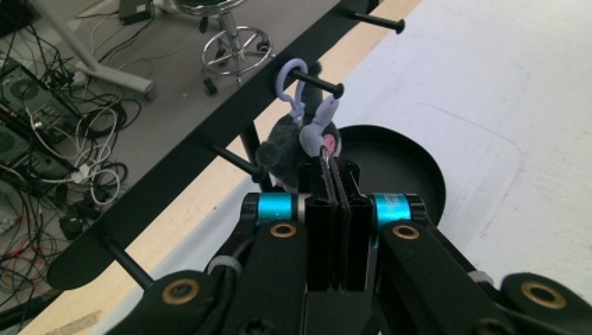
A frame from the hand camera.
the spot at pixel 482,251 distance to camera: 28.6 centimeters
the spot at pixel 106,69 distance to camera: 147.6 centimeters
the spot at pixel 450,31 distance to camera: 45.6 centimeters
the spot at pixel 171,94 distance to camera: 141.0 centimeters
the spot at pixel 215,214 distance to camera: 34.4 centimeters
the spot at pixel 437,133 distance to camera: 36.3 centimeters
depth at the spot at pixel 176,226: 35.7 centimeters
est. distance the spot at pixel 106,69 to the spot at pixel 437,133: 162.4 centimeters
